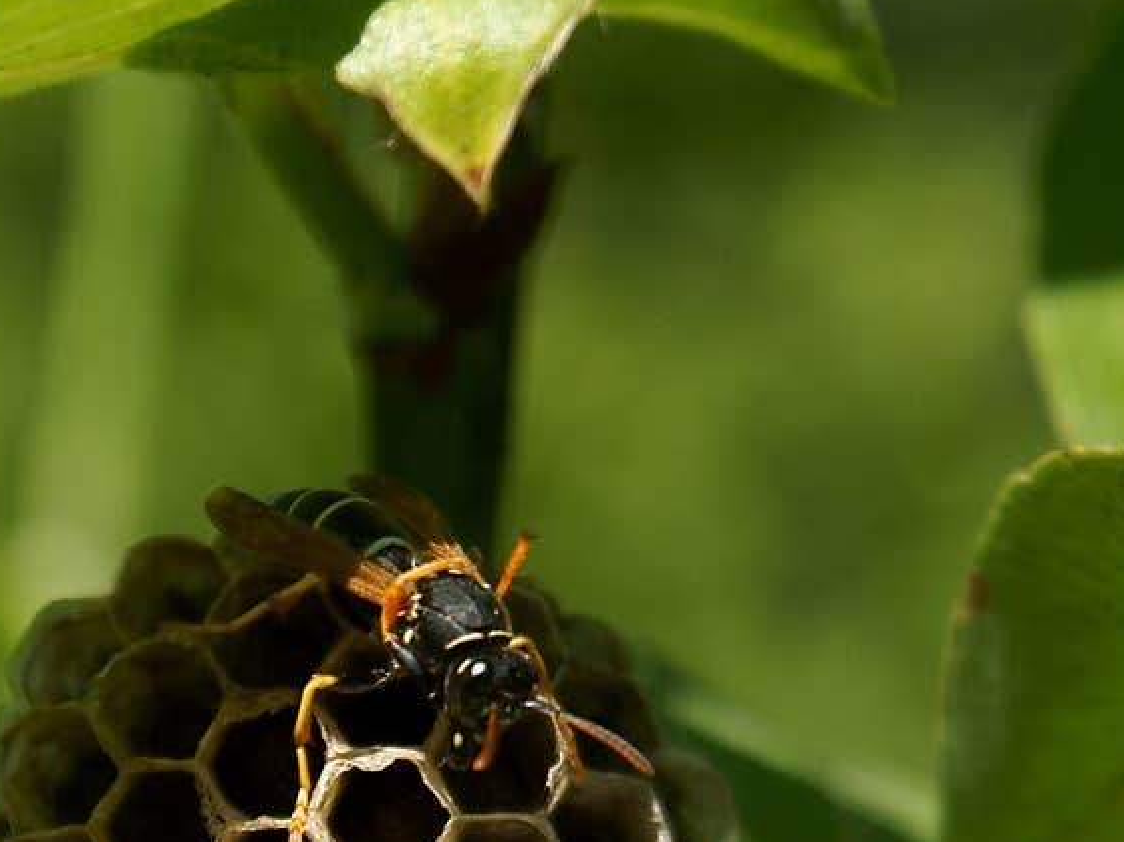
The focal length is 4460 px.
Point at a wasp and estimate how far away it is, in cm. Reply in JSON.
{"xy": [416, 616], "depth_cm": 18.3}
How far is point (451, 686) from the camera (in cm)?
18.2
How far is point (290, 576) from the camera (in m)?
0.188
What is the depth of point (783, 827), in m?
0.210
